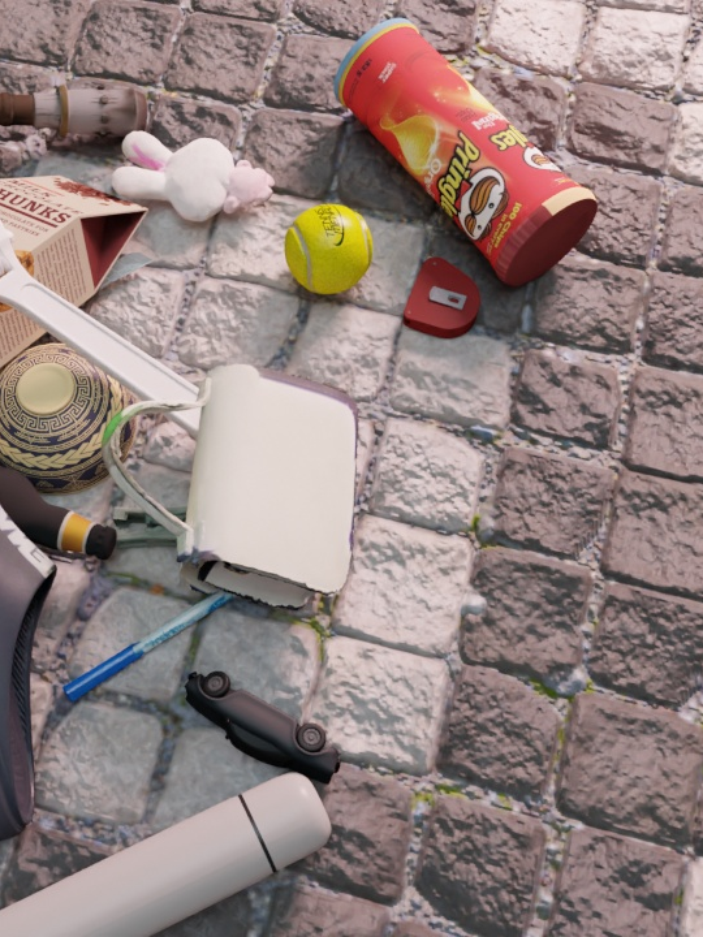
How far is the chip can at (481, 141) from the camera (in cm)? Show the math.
Edge pixels: (353, 43), (565, 254)
True span across the line of sight ≈ 22.7 cm
Apparent span = √((565 − 353)² + (254 − 43)²) = 299 px
Focal length ≈ 1190 px
Distance from the camera = focal length × true span / apparent span = 1190 × 22.7 / 299 = 90.3 cm
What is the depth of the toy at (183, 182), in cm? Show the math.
Edge pixels: (121, 143), (272, 193)
True span across the line of sight ≈ 12.4 cm
Apparent span = √((272 − 121)² + (193 − 143)²) = 159 px
Distance from the camera = focal length × true span / apparent span = 1190 × 12.4 / 159 = 92.8 cm
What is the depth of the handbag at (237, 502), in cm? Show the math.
Edge pixels: (107, 466), (359, 468)
True span across the line of sight ≈ 16.7 cm
Apparent span = √((359 − 107)² + (468 − 466)²) = 252 px
Distance from the camera = focal length × true span / apparent span = 1190 × 16.7 / 252 = 78.9 cm
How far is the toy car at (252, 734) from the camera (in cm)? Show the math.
Edge pixels: (184, 685), (337, 771)
True span across the line of sight ≈ 11.3 cm
Apparent span = √((337 − 184)² + (771 − 685)²) = 176 px
Distance from the camera = focal length × true span / apparent span = 1190 × 11.3 / 176 = 76.4 cm
